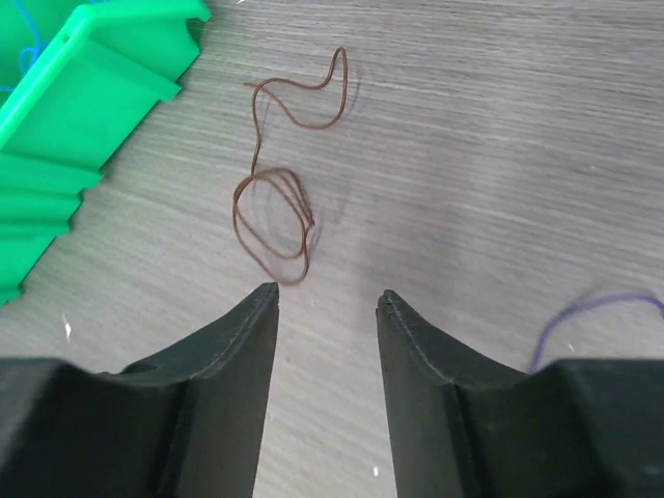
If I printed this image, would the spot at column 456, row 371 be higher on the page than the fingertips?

No

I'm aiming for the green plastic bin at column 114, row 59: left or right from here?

Left

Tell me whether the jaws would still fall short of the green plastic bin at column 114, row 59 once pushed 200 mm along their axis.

No

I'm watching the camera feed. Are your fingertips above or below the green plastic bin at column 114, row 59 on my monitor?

Below

